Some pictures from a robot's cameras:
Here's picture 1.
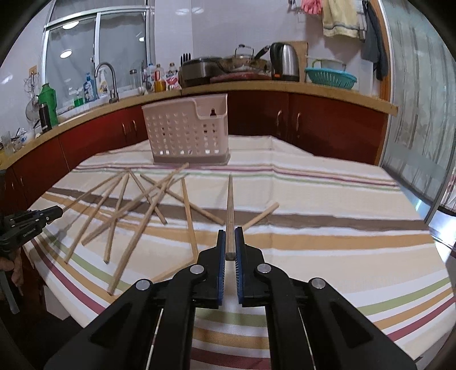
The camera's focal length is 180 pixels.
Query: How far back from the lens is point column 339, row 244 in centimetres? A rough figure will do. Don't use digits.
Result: eighteen centimetres
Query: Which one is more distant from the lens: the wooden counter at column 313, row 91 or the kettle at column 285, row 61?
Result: the kettle
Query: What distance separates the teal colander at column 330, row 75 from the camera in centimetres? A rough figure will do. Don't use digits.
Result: sixty centimetres
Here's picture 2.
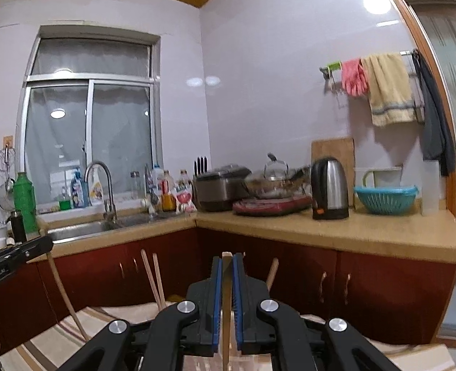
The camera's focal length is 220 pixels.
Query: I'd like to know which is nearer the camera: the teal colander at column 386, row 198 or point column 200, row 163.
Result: the teal colander at column 386, row 198
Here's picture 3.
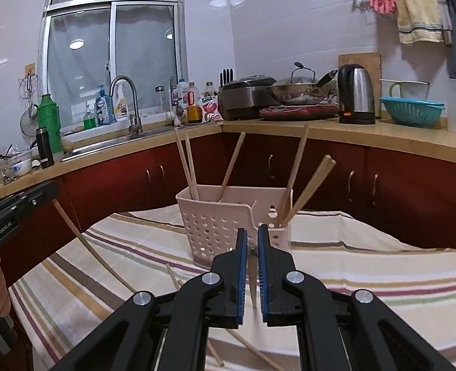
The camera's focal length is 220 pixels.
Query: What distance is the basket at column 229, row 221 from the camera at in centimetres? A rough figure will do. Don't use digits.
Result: thirty-three centimetres
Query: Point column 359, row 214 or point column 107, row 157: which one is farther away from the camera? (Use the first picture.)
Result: point column 107, row 157
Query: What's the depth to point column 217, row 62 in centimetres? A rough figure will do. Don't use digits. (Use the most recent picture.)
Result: one hundred fifty-nine centimetres
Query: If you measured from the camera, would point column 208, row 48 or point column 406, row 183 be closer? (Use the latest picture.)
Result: point column 406, row 183
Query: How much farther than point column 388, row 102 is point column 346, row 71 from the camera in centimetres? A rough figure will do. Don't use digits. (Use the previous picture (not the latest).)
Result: thirteen centimetres
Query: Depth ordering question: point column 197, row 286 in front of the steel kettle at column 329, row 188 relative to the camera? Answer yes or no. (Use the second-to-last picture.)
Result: yes
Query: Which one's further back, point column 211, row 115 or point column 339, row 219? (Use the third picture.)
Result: point column 211, row 115
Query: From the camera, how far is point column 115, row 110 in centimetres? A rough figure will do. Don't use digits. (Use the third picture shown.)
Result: one hundred twenty-nine centimetres
